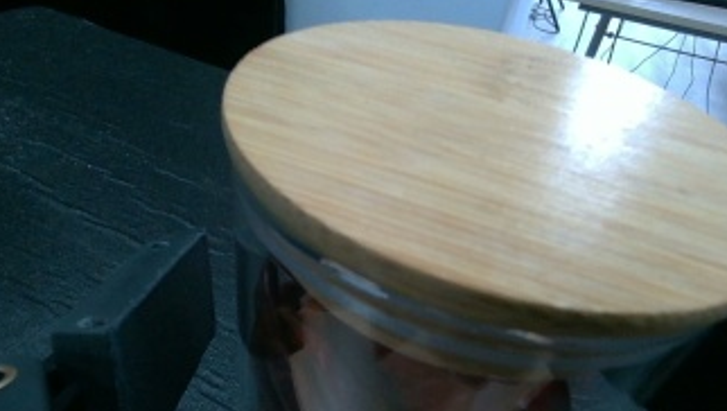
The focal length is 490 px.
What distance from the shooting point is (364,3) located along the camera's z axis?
1499 millimetres

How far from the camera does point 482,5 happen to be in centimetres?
134.8

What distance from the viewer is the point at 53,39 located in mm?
302

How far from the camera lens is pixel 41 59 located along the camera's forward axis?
276 mm

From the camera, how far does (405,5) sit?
1.447 metres

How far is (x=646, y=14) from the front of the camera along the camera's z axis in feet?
3.522

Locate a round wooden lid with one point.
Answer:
(509, 161)

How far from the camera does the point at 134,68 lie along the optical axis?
11.23 inches
